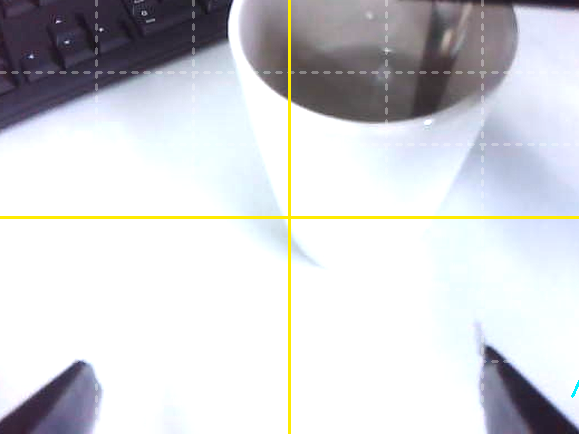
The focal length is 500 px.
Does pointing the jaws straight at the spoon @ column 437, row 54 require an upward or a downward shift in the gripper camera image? up
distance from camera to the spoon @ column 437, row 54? about 6.9 in
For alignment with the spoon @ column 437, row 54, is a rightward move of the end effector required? yes
